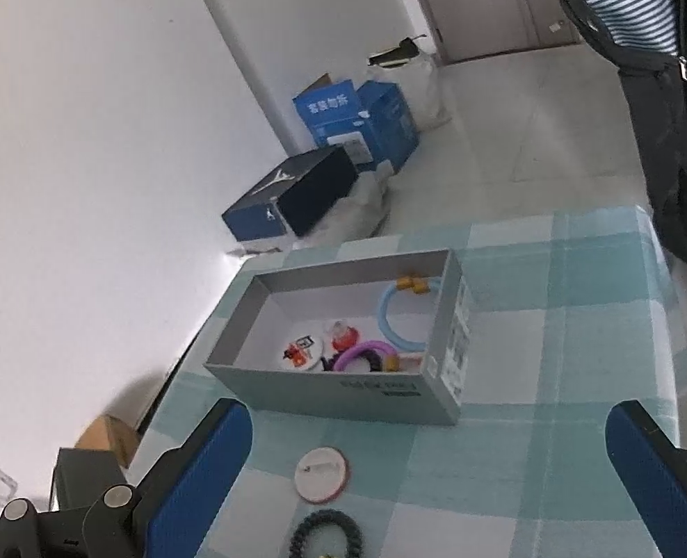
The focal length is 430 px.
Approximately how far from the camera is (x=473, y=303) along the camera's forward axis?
31.1 centimetres

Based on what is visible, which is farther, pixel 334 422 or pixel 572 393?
pixel 334 422

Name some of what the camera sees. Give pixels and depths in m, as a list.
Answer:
- grey cardboard box (343, 393): 0.259 m

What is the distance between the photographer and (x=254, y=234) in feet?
3.999

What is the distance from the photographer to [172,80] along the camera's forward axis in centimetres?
109.3

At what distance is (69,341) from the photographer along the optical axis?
903mm

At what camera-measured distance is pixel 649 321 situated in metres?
0.220

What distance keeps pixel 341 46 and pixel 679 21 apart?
166.4cm

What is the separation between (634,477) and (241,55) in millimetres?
1531

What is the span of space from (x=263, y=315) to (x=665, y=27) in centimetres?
45.8

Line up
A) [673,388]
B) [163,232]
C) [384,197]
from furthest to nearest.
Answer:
1. [384,197]
2. [163,232]
3. [673,388]

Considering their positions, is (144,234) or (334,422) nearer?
(334,422)

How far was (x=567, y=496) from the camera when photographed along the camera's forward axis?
181mm

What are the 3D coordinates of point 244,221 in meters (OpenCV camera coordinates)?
(-0.289, -0.163, 1.209)

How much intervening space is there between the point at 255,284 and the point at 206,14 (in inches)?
47.51

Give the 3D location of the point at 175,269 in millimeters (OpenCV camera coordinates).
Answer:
(-478, -27, 1150)

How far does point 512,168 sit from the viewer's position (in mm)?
1200

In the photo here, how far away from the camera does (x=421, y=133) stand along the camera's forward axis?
5.431 feet
